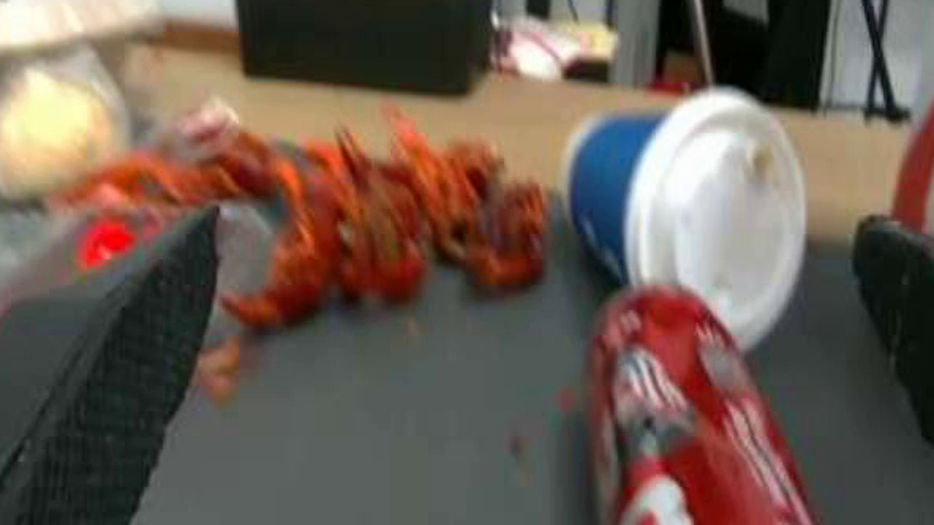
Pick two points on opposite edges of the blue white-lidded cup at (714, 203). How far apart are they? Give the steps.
Physical size ≈ 12.7 cm
Edge pixels: (576, 129), (804, 252)
Apparent size = √((804 − 576)² + (252 − 129)²) = 259 px
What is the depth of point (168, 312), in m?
0.10
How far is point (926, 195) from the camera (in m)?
0.31
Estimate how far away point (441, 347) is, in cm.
35.3
